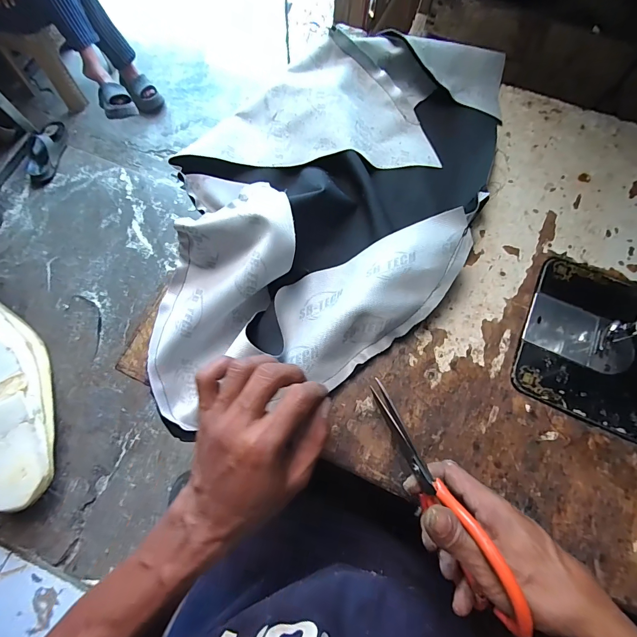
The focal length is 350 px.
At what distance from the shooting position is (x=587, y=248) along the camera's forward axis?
426mm

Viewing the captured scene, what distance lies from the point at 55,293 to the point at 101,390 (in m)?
0.390

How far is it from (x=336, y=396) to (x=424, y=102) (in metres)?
0.429

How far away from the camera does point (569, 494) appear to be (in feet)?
1.130

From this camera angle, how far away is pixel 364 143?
45.5 cm

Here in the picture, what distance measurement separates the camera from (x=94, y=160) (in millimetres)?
1334

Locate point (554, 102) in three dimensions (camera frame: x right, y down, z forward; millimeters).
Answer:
(336, -309, 493)

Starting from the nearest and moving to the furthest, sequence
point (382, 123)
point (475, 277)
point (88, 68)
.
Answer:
point (475, 277) < point (382, 123) < point (88, 68)

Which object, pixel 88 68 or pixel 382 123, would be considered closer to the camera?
pixel 382 123

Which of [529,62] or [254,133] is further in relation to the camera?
[529,62]

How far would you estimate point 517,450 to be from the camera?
1.177 ft

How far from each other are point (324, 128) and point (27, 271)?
49.22 inches

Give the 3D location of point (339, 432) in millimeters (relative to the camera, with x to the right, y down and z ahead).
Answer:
(22, 120, 364)

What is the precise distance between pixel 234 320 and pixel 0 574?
1.133m

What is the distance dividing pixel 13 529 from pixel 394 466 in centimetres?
118.3

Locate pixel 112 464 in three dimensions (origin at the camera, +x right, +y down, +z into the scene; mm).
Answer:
(-606, 429, 1019)

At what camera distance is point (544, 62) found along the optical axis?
53.7 cm

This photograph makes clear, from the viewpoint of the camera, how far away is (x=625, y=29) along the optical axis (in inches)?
19.36

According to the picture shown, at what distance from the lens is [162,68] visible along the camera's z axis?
166.2 centimetres

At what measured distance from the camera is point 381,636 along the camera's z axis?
314 mm

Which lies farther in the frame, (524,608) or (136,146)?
(136,146)

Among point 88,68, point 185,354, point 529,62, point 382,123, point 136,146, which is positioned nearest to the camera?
point 185,354

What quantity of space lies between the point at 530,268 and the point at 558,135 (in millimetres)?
213
